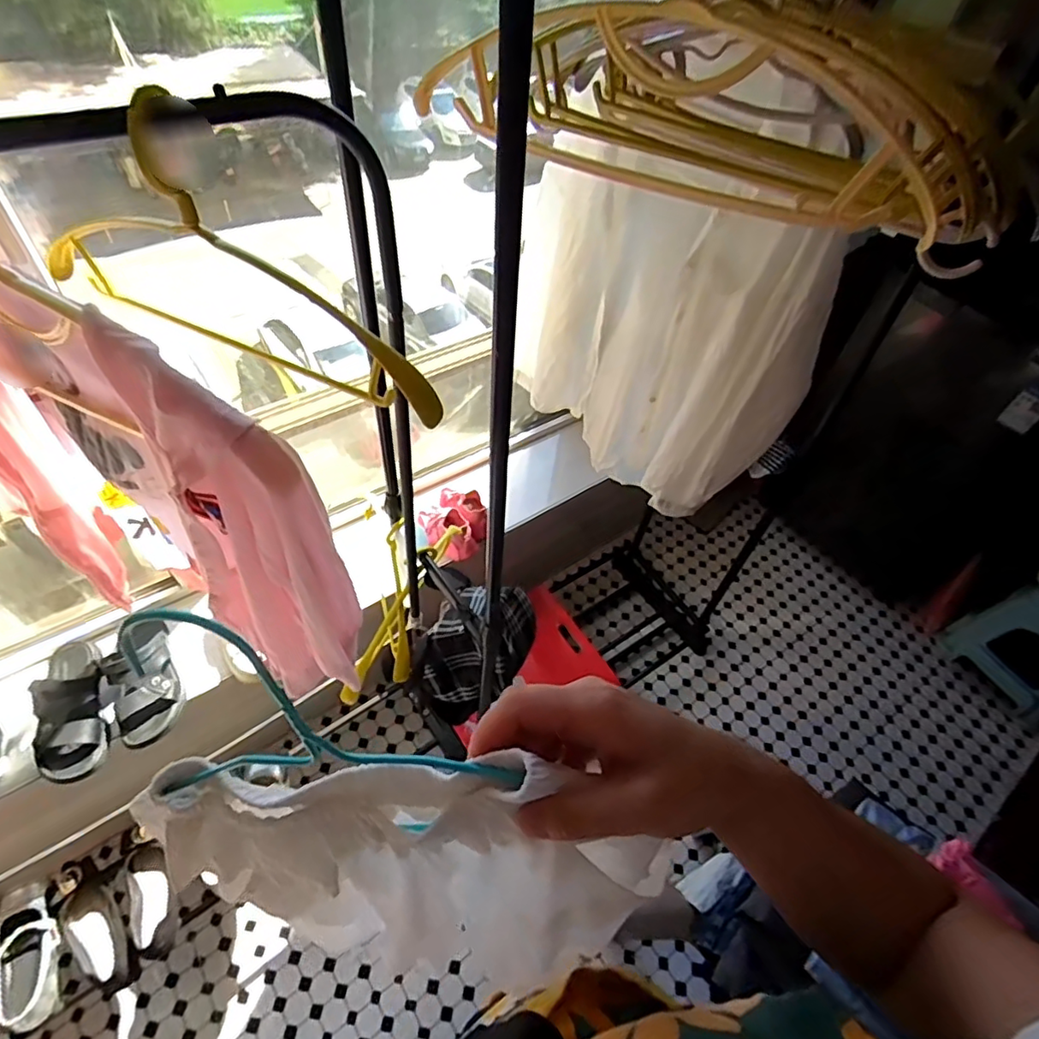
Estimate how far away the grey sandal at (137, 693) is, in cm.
108.5
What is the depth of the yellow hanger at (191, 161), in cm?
41.7
